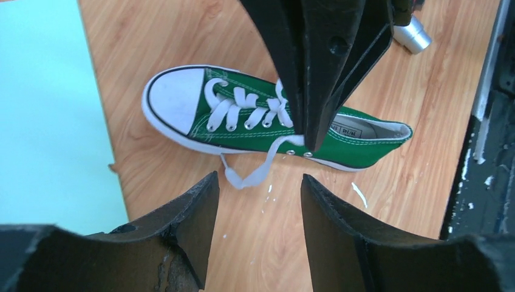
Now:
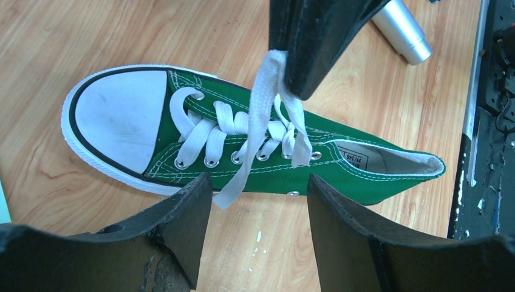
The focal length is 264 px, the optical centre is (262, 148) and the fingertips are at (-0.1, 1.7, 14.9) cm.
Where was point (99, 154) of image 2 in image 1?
[163, 121]
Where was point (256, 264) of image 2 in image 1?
[267, 209]
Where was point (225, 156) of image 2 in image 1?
[240, 123]
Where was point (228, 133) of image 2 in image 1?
[241, 107]
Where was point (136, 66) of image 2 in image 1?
[186, 66]
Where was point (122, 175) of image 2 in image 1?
[176, 135]
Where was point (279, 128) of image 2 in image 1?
[276, 103]
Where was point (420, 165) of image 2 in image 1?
[394, 132]
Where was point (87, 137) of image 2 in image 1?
[156, 110]
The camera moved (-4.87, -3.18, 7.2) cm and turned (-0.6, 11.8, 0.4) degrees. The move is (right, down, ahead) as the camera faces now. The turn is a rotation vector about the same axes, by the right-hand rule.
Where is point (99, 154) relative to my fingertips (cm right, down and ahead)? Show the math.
Same point in image 1: (163, 121)
Lens distortion: small
Without the rotation = (163, 121) rotated by (0.6, -11.8, -0.4) degrees = (94, 116)
Disparity in y = 116 - 154 = -38 px
Pixels from centre = 116 - 148 = -32 px
Depth = (focal length * move down - pixels from centre * move ahead) / disparity = (264 * (-3.18) - (-32) * 7.2) / (-38) = (-839.52 - (-230.4)) / (-38) = -609.12 / (-38) = 16.0 cm
Right of the camera = (x - centre x) * depth / focal length = (99 - 262) * 16.0 / 264 = -9.9 cm
Down from the camera = (y - centre y) * depth / focal length = (154 - 148) * 16.0 / 264 = 0.4 cm
From the fingertips = (right, down, depth) - fingertips = (-9.9, 0.4, 16.0) - (-0.1, 1.7, 14.9) = (-9.8, -1.3, 1.1) cm
If I closed now, would that point be between the fingertips? no
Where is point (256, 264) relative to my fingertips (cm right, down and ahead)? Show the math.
Same point in image 1: (267, 209)
Lens distortion: small
Without the rotation = (267, 209) rotated by (0.6, -11.8, -0.4) degrees = (213, 207)
Disparity in y = 207 - 264 = -57 px
Pixels from centre = 207 - 148 = 59 px
Depth = (focal length * move down - pixels from centre * move ahead) / disparity = (264 * (-3.18) - 59 * 7.2) / (-57) = (-839.52 - 424.8) / (-57) = -1264.32 / (-57) = 22.2 cm
Right of the camera = (x - centre x) * depth / focal length = (256 - 262) * 22.2 / 264 = -0.5 cm
Down from the camera = (y - centre y) * depth / focal length = (264 - 148) * 22.2 / 264 = 9.8 cm
From the fingertips = (right, down, depth) - fingertips = (-0.5, 9.8, 22.2) - (-0.1, 1.7, 14.9) = (-0.4, 8.1, 7.3) cm
If I closed now, would that point be between the fingertips? no
